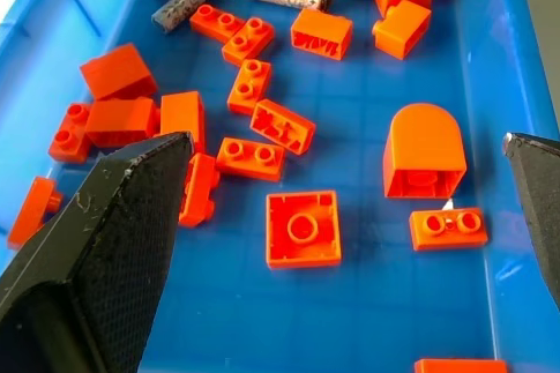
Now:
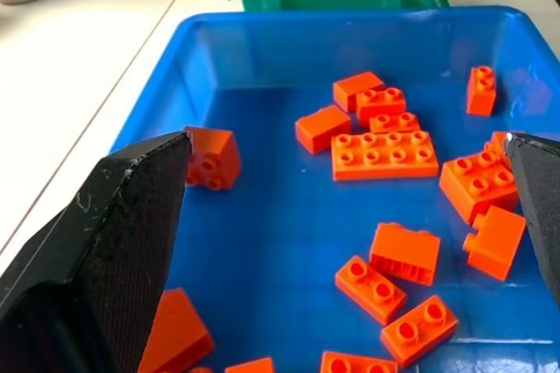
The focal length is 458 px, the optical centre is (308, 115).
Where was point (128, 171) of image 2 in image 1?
on the gripper
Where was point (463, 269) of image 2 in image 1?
[372, 49]
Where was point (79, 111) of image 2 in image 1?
out of view
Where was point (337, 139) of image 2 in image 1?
out of view
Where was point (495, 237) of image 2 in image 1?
[401, 23]
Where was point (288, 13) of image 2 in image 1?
out of view
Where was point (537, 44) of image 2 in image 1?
out of view
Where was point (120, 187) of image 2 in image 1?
on the gripper
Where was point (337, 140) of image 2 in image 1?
out of view
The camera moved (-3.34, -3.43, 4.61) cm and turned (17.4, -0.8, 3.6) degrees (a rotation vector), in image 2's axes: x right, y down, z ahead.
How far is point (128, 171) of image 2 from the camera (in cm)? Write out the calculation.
In image 1: it moves with the camera, so can't triangulate
Depth by eye ≈ 6.9 cm
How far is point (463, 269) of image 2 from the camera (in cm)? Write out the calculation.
In image 1: (372, 49)
Lens distortion: small
Without the rotation = (372, 49) rotated by (-17.4, 0.8, -3.6) degrees = (379, 185)
Shift in x = 379 − 463 = -84 px
Pixels from centre = 379 − 308 = 71 px
Depth = (focal length × move right − pixels from centre × move ahead) / shift = (458 × (-3.34) − 71 × 4.61) / (-84) = (-1529.72 − 327.31) / (-84) = -1857.03 / (-84) = 22.1 cm
